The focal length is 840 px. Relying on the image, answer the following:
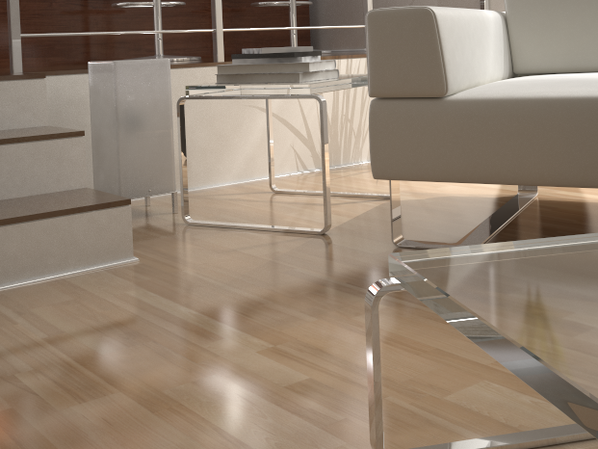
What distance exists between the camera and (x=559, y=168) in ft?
5.73

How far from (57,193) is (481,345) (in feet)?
5.21

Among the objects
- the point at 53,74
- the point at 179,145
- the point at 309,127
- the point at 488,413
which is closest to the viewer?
the point at 488,413

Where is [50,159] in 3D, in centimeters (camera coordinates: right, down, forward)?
(-64, -17, 216)

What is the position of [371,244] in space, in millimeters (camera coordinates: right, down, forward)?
(180, 46, 2148)

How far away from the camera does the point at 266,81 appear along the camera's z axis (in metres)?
2.33

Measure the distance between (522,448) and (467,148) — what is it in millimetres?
848

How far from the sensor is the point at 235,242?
222cm

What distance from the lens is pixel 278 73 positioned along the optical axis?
7.54ft

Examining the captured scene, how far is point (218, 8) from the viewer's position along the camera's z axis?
2.99m

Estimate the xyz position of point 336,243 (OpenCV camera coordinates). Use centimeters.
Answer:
(9, 4, 217)

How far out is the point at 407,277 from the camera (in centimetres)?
98

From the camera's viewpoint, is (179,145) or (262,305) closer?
(262,305)

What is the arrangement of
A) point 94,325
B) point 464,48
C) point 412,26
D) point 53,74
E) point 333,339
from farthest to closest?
point 53,74, point 464,48, point 412,26, point 94,325, point 333,339

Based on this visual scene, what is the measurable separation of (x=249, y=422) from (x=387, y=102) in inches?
36.0

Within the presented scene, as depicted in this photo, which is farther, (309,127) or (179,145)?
(309,127)

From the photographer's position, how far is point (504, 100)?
1.78 meters

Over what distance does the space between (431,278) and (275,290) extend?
89 cm

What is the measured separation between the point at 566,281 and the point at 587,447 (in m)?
0.30

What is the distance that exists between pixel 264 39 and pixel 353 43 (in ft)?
1.67

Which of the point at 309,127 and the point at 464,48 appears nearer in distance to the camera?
the point at 464,48

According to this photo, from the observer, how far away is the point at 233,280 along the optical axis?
6.15 ft

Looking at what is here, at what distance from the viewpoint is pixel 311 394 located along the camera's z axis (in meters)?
1.28
